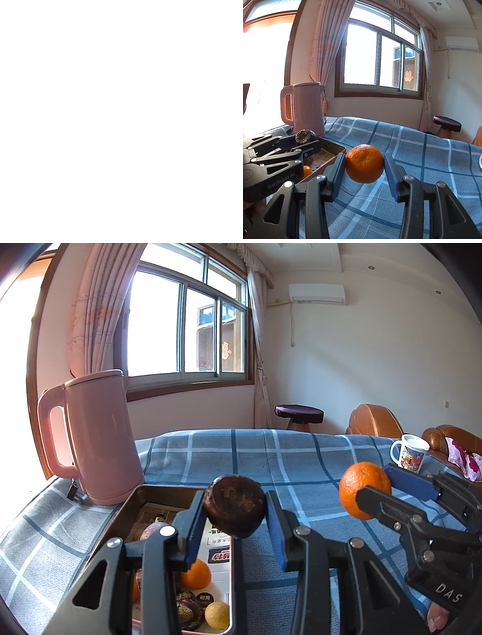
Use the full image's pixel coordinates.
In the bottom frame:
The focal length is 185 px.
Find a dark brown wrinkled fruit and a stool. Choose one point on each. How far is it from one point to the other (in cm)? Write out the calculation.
Dark brown wrinkled fruit: pixel (235, 508), depth ≈ 10.0 cm
Stool: pixel (298, 417), depth ≈ 198.0 cm
Difference across the image ≈ 82.0 cm
Depth difference = 198.0 - 10.0 = 188.0 cm
Straight-line distance = √(difference across the image² + depth difference²) = √(82.0² + 188.0²) = 205.1 cm
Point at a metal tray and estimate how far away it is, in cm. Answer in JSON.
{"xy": [133, 499], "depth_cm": 23.5}
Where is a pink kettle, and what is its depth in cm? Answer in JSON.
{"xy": [96, 436], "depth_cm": 23.9}
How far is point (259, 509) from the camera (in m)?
0.104
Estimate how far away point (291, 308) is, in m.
1.970
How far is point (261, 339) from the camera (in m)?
2.062
